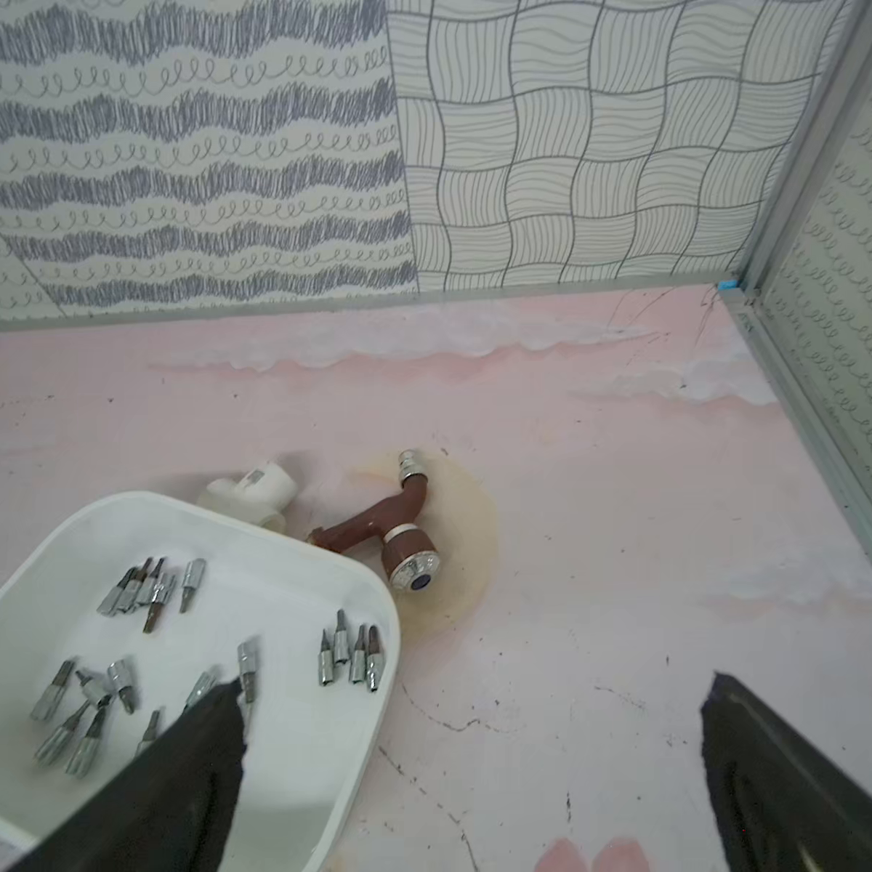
**Question:** Is the white pipe fitting at column 251, row 487 beyond where the jaws end up after a 50 centimetres advance along their pointing direction?
1) Yes
2) No
**Answer:** 2

**Question:** How deep is the brown faucet at column 380, row 525 relative to the fingertips, in the gripper's pointing direction?
1) 83.1 centimetres
2) 43.6 centimetres
3) 22.9 centimetres
4) 158.2 centimetres
**Answer:** 3

**Question:** From the jaws, how far left or right is the brown faucet at column 380, row 525?
1) 6.7 centimetres to the left
2) 6.7 centimetres to the right
**Answer:** 1

